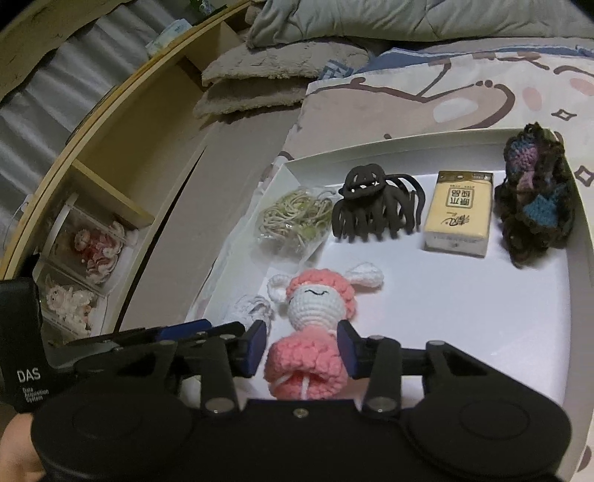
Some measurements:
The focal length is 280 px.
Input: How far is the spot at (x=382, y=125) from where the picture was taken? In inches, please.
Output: roughly 13.7 in
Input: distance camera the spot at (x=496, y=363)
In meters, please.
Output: roughly 0.146 m
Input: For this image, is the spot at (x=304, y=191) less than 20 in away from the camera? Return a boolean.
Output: true
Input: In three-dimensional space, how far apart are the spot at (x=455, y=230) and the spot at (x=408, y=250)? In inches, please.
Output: roughly 2.1 in
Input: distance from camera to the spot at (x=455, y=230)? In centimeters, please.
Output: roughly 18.8 cm
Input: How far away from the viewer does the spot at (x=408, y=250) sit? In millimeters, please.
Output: roughly 233 mm
